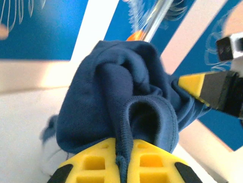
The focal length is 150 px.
What's the distance from the claw tips to the t-shirt at (114,99) in millimeters?
36
